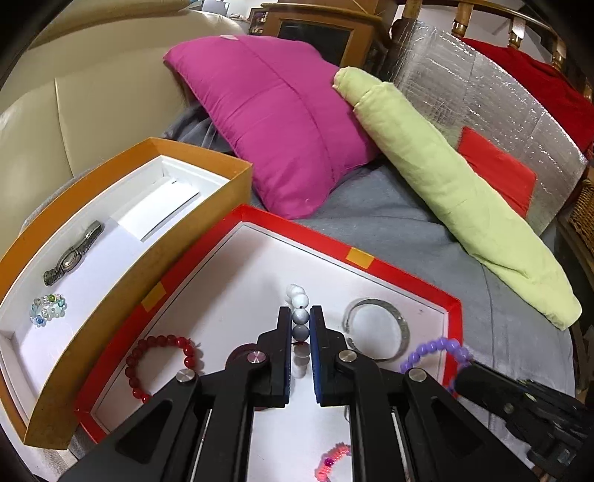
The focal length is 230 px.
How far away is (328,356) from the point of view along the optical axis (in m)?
0.081

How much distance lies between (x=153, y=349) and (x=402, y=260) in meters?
0.294

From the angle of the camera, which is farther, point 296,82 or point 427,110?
point 427,110

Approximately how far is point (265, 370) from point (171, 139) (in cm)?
37.7

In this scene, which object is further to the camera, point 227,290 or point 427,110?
point 427,110

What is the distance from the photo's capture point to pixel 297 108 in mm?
271

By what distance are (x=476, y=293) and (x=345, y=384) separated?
13.34 inches

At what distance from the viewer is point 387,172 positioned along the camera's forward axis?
1.250 ft

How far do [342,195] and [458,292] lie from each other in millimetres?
230

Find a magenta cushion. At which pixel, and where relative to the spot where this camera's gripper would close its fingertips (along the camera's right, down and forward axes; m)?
(281,122), offset (-0.019, -0.207, 0.132)

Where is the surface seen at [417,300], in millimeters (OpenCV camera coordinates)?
(131, 50, 220)

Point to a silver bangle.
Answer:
(378, 327)

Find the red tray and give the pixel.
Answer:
(371,264)

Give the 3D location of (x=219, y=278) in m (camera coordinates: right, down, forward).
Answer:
(-0.072, 0.022, 0.202)

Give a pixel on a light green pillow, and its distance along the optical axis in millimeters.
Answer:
[445,193], 309 millimeters

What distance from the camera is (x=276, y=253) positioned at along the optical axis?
0.768 ft

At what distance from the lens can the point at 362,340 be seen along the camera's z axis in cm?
18.5

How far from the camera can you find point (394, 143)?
0.302 metres

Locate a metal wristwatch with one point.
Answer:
[72,254]

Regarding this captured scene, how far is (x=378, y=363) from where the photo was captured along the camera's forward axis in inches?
6.73

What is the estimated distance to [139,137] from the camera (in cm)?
26.6

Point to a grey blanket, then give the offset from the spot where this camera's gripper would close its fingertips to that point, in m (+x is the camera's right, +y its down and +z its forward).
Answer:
[401,222], offset (0.157, -0.083, 0.184)

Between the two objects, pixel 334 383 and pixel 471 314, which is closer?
pixel 334 383
